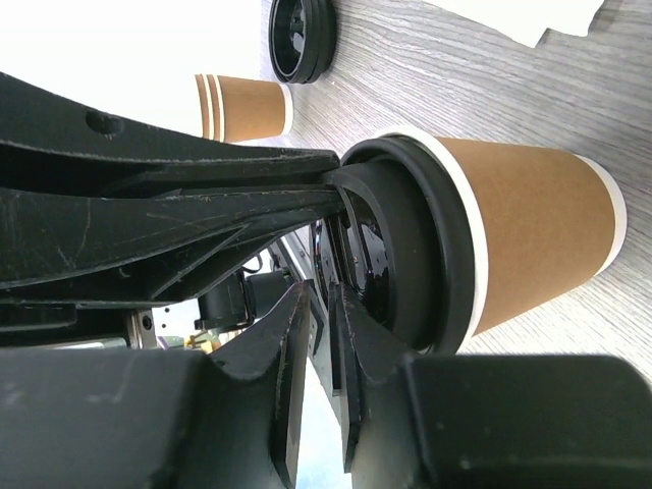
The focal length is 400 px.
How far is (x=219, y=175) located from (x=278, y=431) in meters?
0.084

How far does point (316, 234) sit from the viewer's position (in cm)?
16.0

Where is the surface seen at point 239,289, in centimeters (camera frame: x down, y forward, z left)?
(5.9, 51.8, 11.4)

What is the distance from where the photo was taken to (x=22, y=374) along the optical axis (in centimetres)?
3.3

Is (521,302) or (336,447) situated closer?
(521,302)

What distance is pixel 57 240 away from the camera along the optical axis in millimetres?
91

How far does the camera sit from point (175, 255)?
0.451 feet

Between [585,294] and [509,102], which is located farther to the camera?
[509,102]

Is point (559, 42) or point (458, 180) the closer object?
point (458, 180)

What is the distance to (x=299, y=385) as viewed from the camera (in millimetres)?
107

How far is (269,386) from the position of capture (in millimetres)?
58

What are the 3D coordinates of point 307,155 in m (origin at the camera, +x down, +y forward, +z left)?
(-0.031, 0.142, 0.007)

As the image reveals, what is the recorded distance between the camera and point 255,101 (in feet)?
1.538

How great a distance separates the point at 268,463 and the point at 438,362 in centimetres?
5.1

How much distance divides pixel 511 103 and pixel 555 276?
4.13 inches

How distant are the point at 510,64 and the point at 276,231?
0.149m

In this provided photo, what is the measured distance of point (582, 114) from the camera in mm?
171
